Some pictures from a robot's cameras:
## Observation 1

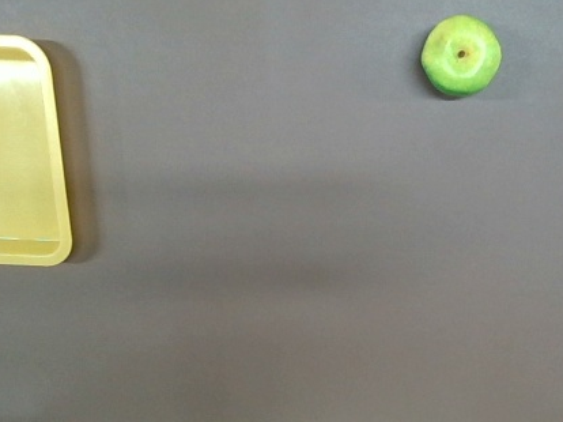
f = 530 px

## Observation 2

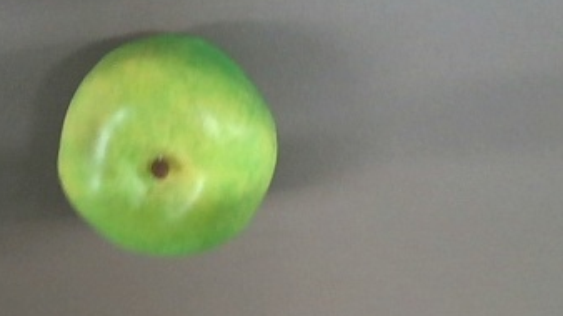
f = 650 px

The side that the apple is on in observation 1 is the right.
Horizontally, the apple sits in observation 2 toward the left.
